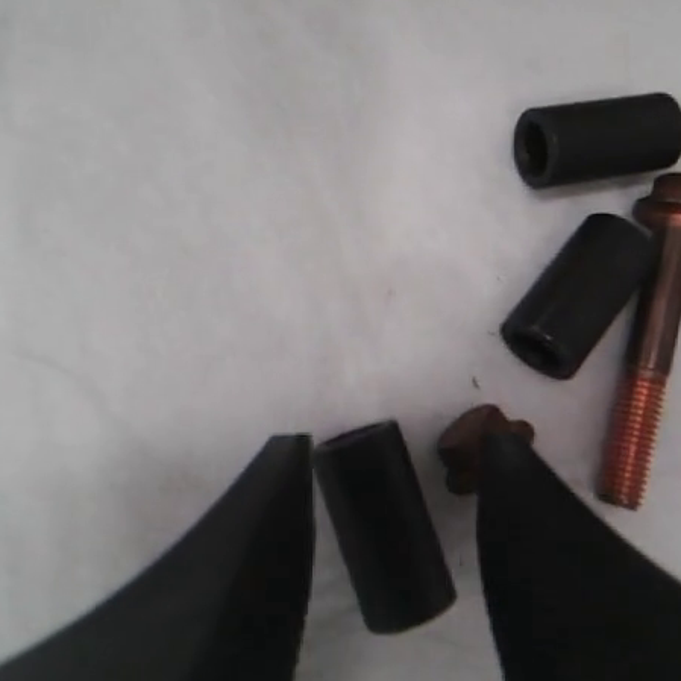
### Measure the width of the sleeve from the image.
17 mm

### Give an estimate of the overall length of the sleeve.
35 mm

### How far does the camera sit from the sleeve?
131 mm

